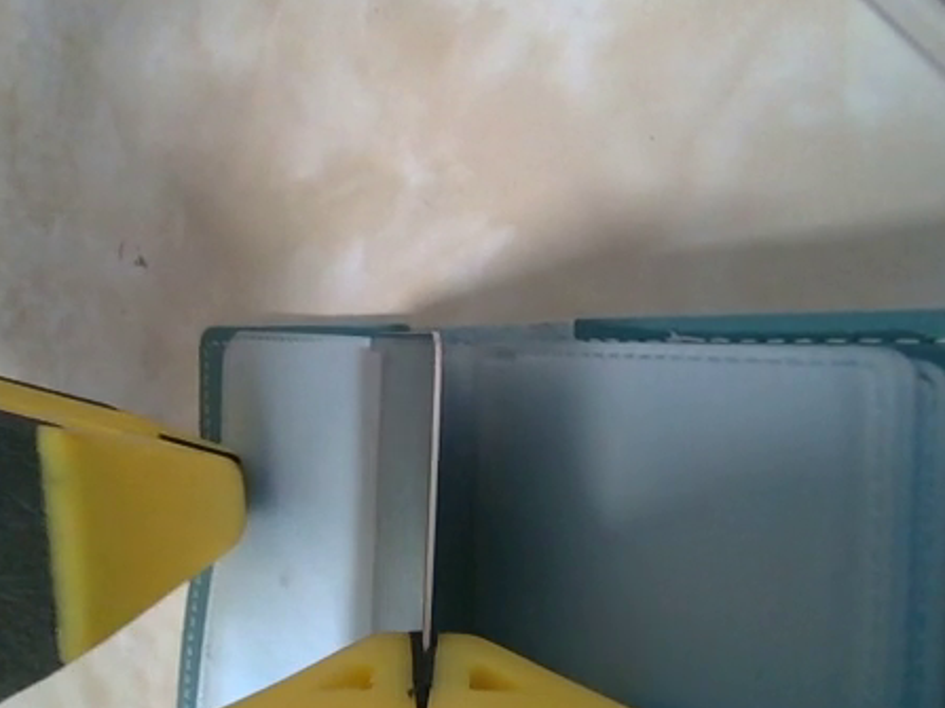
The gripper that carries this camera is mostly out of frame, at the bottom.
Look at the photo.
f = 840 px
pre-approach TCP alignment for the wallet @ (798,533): right by 3.6 centimetres; up by 2.4 centimetres
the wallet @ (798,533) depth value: 7.9 centimetres
